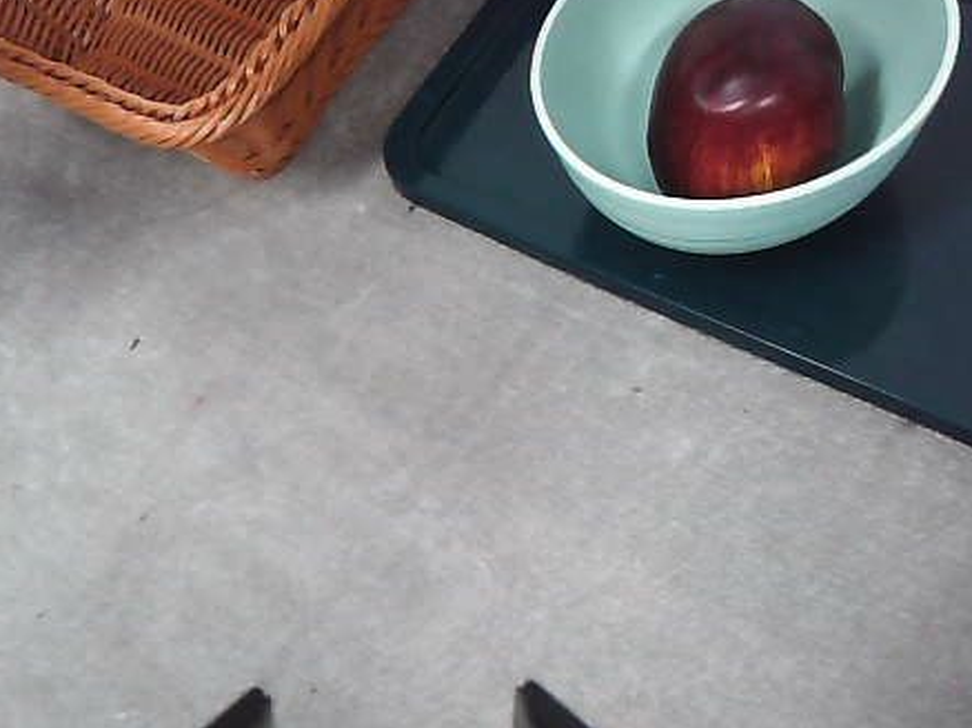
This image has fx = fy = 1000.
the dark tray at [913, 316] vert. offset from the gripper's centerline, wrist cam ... up 0.7 centimetres
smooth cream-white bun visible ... false
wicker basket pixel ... [196, 38]
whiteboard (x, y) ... whiteboard not found
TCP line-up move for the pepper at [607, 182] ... no pepper in this image
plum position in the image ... [748, 98]
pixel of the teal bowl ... [604, 72]
